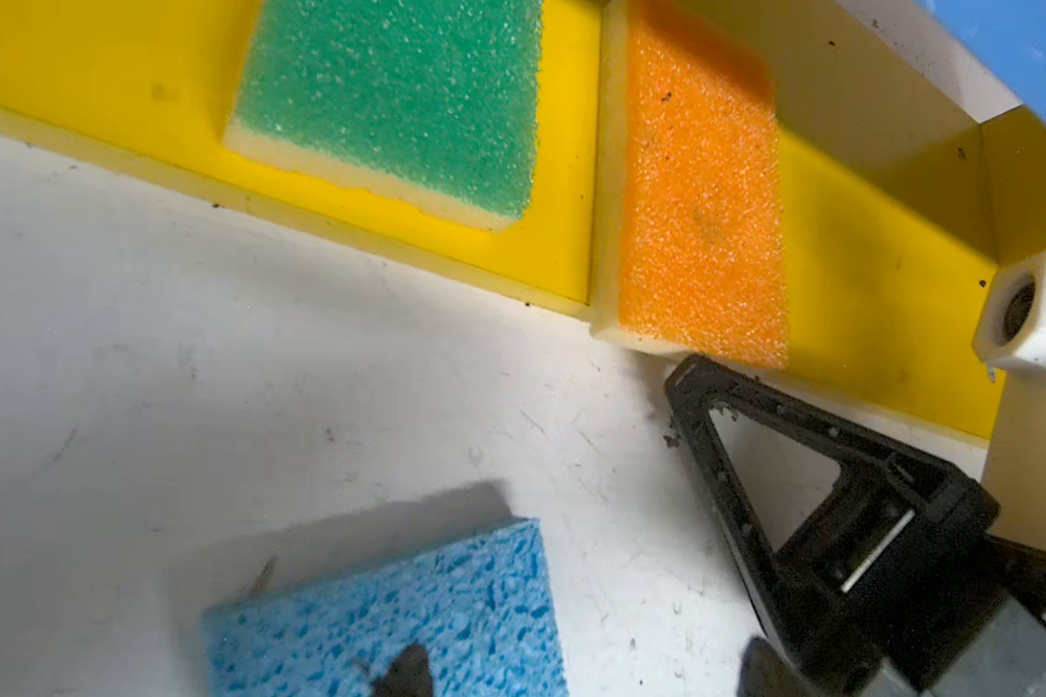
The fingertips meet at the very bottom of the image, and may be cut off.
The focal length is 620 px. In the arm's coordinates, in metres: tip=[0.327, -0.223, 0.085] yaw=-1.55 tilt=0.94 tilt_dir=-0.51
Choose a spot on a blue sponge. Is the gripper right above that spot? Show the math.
Blue sponge: at (298, 650)
Spot straight below the gripper: (429, 623)
Offset right in the image: about -0.027 m
Offset up in the image: about -0.002 m
Image right, in the arm's axes = (cos(yaw), sin(yaw)) = (cos(-1.55), sin(-1.55)) = (0.021, -1.000)
Image up, in the arm's axes = (-sin(yaw), cos(yaw)) = (1.000, 0.021)
Move = offset right * image right + offset up * image up = -0.027 * (0.021, -1.000) + (-0.002) * (1.000, 0.021) = (-0.003, 0.027) m
Goal = tip + move = (0.327, -0.223) + (-0.003, 0.027) = (0.324, -0.196) m
Distance to move = sqrt((-0.003)^2 + 0.027^2) = 0.027 m
Lined up (within 0.02 m)? 0.027 >= 0.02, so no
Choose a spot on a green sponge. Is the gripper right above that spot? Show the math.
Green sponge: at (389, 83)
Spot straight below the gripper: (429, 623)
Offset right in the image: about -0.026 m
Offset up in the image: about 0.114 m
Image right, in the arm's axes = (cos(yaw), sin(yaw)) = (cos(-1.55), sin(-1.55)) = (0.021, -1.000)
Image up, in the arm's axes = (-sin(yaw), cos(yaw)) = (1.000, 0.021)
Move = offset right * image right + offset up * image up = -0.026 * (0.021, -1.000) + 0.114 * (1.000, 0.021) = (0.113, 0.028) m
Goal = tip + move = (0.327, -0.223) + (0.113, 0.028) = (0.440, -0.195) m
Distance to move = sqrt(0.113^2 + 0.028^2) = 0.116 m
Lined up (within 0.02 m)? 0.116 >= 0.02, so no
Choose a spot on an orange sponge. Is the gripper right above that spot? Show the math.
Orange sponge: at (688, 201)
Spot straight below the gripper: (429, 623)
Offset right in the image: about 0.069 m
Offset up in the image: about 0.112 m
Image right, in the arm's axes = (cos(yaw), sin(yaw)) = (cos(-1.55), sin(-1.55)) = (0.021, -1.000)
Image up, in the arm's axes = (-sin(yaw), cos(yaw)) = (1.000, 0.021)
Move = offset right * image right + offset up * image up = 0.069 * (0.021, -1.000) + 0.112 * (1.000, 0.021) = (0.113, -0.067) m
Goal = tip + move = (0.327, -0.223) + (0.113, -0.067) = (0.440, -0.290) m
Distance to move = sqrt(0.113^2 + (-0.067)^2) = 0.131 m
Lined up (within 0.02 m)? 0.131 >= 0.02, so no
